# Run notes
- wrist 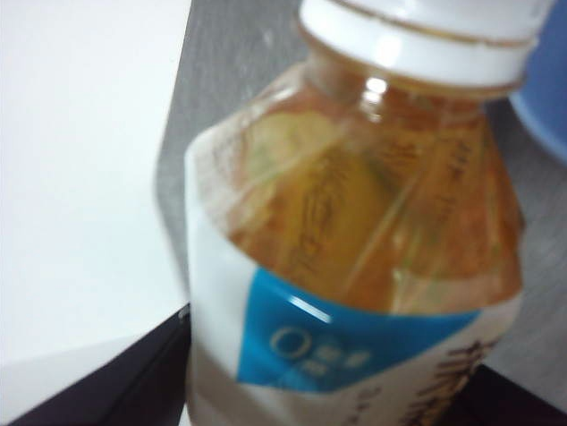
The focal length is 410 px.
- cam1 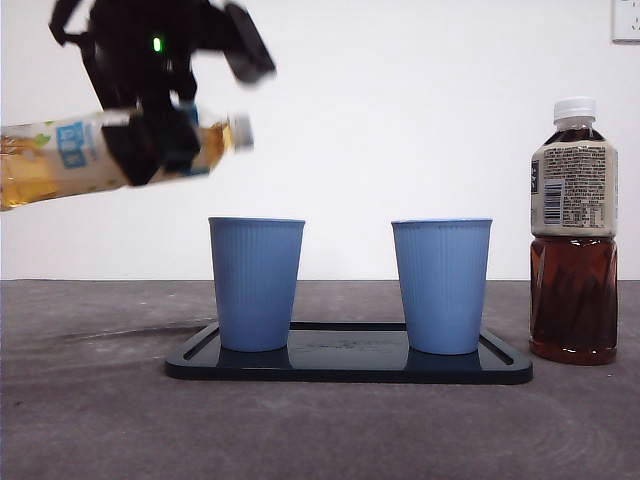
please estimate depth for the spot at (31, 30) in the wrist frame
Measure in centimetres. The camera is 53.2 centimetres from the spot at (31, 30) in the wrist frame.
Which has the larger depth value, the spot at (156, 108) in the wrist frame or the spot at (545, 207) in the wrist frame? The spot at (156, 108) in the wrist frame, I'd say.
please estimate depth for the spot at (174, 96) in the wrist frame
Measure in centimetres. It's roughly 68.0 centimetres from the lens.
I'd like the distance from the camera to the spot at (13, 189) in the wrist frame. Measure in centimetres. I'd say 64.7 centimetres.
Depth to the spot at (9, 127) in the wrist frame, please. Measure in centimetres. The depth is 58.6 centimetres.
